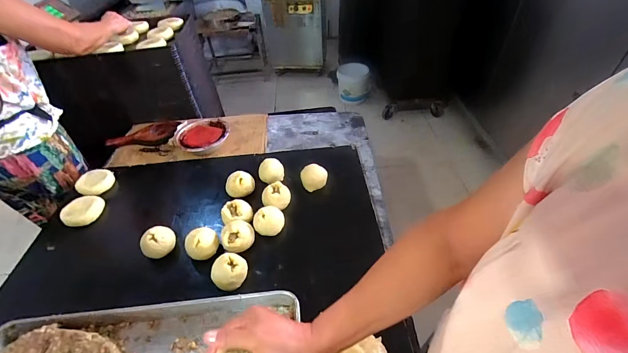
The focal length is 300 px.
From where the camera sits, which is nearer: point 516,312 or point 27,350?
point 516,312

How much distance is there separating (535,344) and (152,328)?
0.662m

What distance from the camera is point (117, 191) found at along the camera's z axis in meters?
0.909

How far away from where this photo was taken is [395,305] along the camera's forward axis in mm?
352

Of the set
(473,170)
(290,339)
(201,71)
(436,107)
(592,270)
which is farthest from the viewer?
(436,107)

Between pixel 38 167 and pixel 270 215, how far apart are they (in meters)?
0.764

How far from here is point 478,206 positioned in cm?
32.1

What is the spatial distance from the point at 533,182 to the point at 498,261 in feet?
0.231

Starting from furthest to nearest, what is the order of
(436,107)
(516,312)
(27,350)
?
(436,107), (27,350), (516,312)

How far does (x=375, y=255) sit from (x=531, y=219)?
1.733 ft

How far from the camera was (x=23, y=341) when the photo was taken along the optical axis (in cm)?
56.4

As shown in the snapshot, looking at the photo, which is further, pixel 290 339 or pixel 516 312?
pixel 290 339

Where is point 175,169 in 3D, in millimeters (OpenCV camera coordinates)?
(-448, -22, 978)

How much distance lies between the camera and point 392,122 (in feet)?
7.975

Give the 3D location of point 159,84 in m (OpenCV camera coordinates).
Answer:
(-0.574, -0.343, 1.120)

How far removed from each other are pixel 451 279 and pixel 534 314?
139 millimetres

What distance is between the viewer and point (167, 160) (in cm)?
101.6

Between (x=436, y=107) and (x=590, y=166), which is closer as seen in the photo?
(x=590, y=166)

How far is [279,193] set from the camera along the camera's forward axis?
81.5 cm

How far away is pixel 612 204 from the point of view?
0.602 ft

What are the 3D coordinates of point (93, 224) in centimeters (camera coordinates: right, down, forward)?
(-61.4, 13.4, 84.2)

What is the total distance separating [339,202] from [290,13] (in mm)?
2117

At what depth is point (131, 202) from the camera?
0.882m
